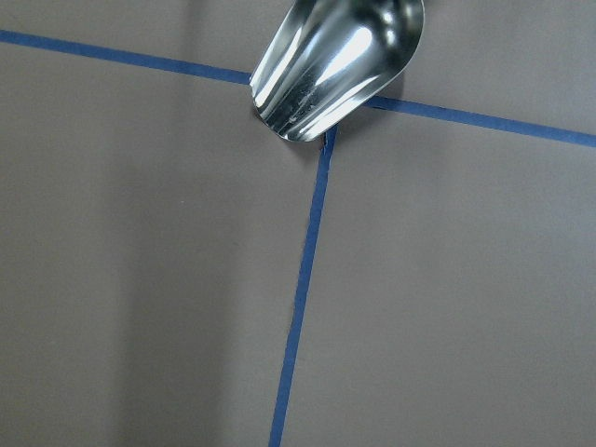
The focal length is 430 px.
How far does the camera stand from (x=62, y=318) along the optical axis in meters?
0.365

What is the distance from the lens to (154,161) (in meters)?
0.361

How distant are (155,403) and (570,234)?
14.98 inches

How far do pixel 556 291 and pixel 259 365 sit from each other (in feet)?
0.853

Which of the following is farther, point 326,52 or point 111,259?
point 111,259

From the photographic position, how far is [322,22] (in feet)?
1.086

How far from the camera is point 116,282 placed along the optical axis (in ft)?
1.195

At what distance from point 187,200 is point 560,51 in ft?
1.100

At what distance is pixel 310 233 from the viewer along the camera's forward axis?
1.192ft

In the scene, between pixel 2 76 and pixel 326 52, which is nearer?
pixel 326 52

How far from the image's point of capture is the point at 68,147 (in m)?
0.360

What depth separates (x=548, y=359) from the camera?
0.367 metres

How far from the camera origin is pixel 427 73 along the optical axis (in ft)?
1.176

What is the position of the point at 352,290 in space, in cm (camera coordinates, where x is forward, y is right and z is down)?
(36.5, 4.5, 5.8)

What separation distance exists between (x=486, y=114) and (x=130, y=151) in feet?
0.981

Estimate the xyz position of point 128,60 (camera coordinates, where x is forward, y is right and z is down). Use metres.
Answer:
(0.358, -0.142, -0.135)

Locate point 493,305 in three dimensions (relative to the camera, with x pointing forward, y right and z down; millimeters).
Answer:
(365, 165, 71)

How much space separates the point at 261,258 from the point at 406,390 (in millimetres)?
168

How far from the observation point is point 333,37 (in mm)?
333

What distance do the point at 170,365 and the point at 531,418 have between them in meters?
0.312
